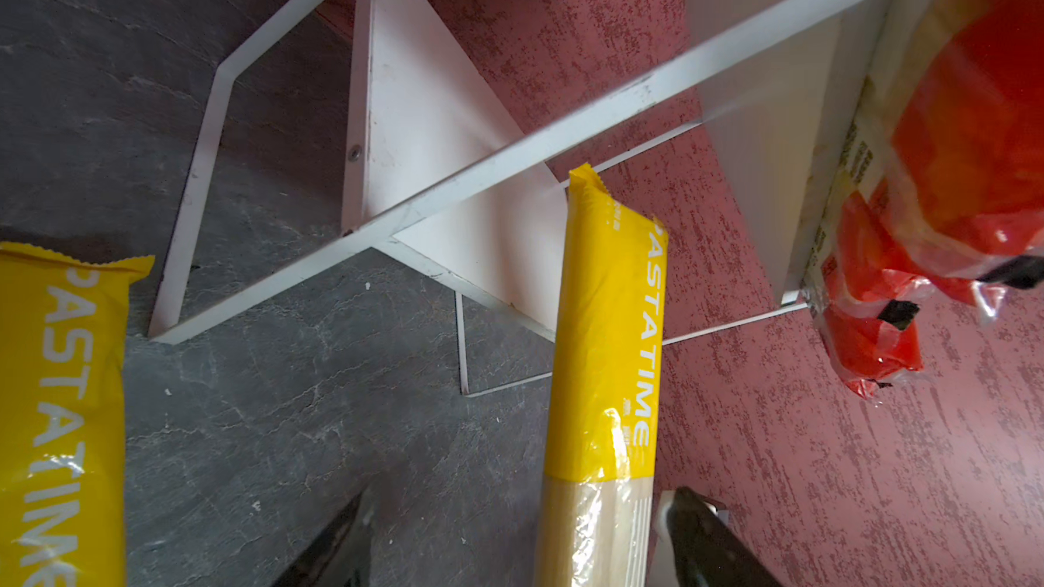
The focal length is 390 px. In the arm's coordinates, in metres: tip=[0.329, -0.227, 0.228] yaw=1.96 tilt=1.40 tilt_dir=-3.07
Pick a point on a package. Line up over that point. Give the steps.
Package: at (66, 312)
Going straight down, the gripper lands at: (123, 581)
Offset right in the image ~ -0.075 m
Offset up in the image ~ 0.078 m
Image right, in the arm's axes = (cos(yaw), sin(yaw)) = (cos(1.96), sin(1.96)) = (-0.379, 0.925)
Image up, in the arm's axes = (-sin(yaw), cos(yaw)) = (-0.925, -0.379)
Move = offset right * image right + offset up * image up = -0.075 * (-0.379, 0.925) + 0.078 * (-0.925, -0.379) = (-0.044, -0.099) m
New position = tip + move = (0.329, -0.227) + (-0.044, -0.099) = (0.285, -0.326) m
Length of the move = sqrt((-0.044)**2 + (-0.099)**2) = 0.108 m
Lined up already (within 0.02 m)? 0.108 >= 0.02, so no
